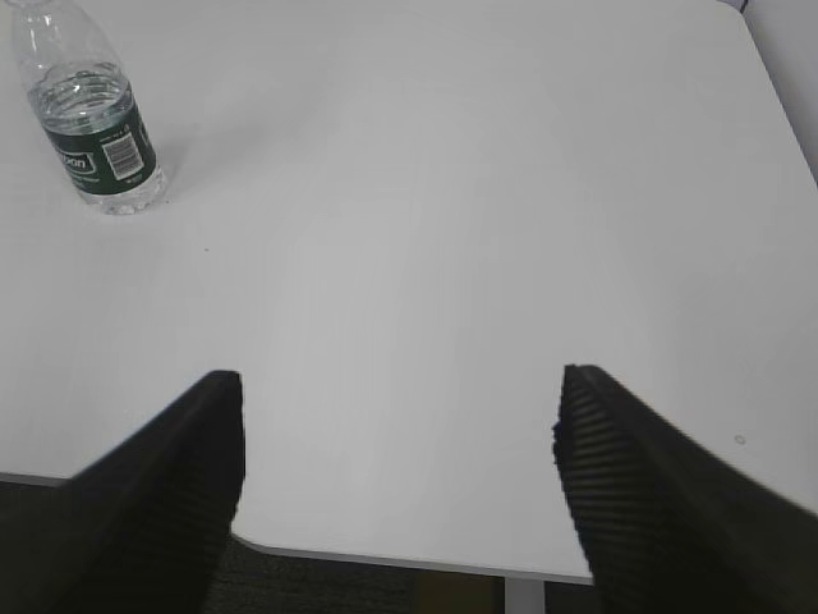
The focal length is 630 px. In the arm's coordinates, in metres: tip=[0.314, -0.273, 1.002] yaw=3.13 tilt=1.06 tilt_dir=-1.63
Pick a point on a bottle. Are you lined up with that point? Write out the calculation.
Bottle: at (92, 123)
Spot straight below the gripper: below the image
Error right in the image: about -0.169 m
Error up in the image: about 0.252 m
Image right, in the arm's axes = (cos(yaw), sin(yaw)) = (cos(3.13), sin(3.13)) = (-1.000, 0.012)
Image up, in the arm's axes = (-sin(yaw), cos(yaw)) = (-0.012, -1.000)
Move = error right * image right + error up * image up = -0.169 * (-1.000, 0.012) + 0.252 * (-0.012, -1.000) = (0.166, -0.254) m
Target = tip + move = (0.314, -0.273) + (0.166, -0.254) = (0.480, -0.527) m
Distance to move = sqrt(0.166^2 + (-0.254)^2) = 0.303 m
Lined up (within 0.02 m)? 0.303 >= 0.02, so no
